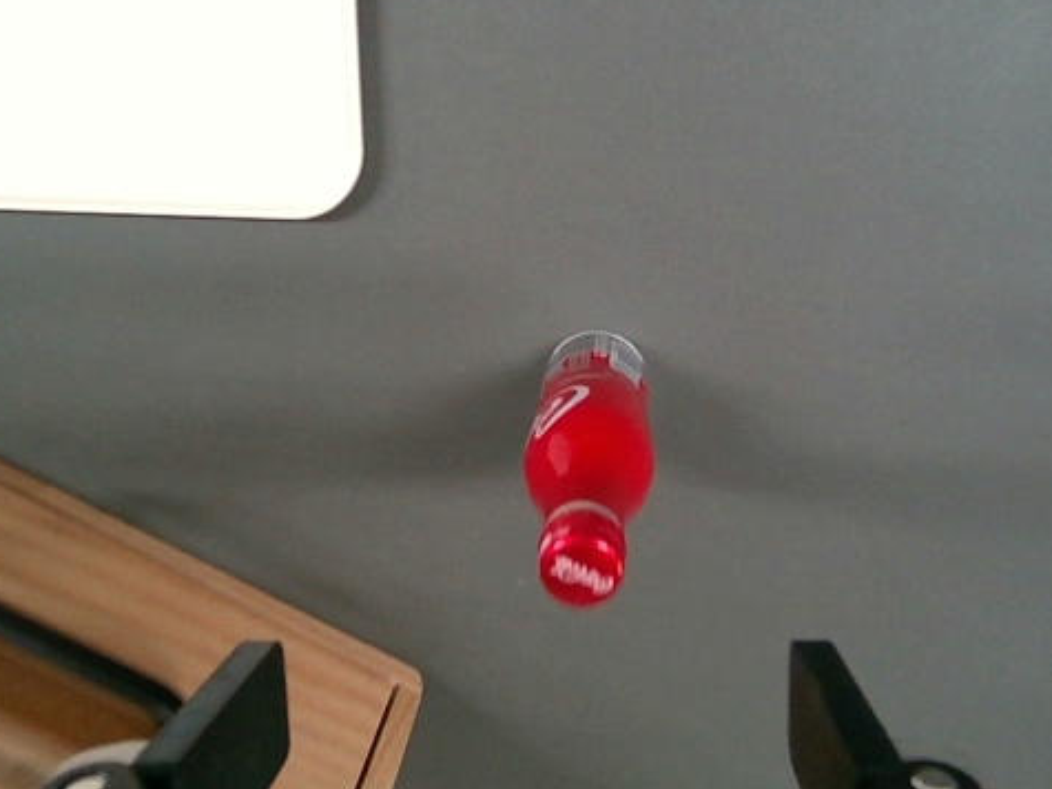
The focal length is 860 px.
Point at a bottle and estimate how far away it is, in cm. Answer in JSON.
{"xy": [588, 462], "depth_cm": 31.2}
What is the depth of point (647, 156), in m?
0.406
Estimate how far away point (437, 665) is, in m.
0.497
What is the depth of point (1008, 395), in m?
0.439
